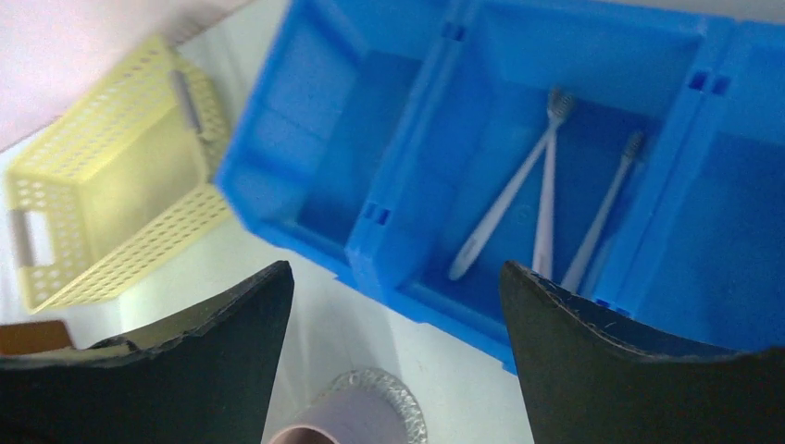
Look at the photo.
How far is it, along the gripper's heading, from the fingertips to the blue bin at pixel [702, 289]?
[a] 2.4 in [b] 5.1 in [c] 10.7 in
a
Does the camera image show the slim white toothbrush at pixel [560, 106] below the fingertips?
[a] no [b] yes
a
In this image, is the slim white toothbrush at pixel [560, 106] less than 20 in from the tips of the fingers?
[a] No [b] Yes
b
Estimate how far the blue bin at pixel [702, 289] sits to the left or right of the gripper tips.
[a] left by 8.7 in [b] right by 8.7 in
b
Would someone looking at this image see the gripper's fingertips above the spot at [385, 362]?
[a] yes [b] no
a
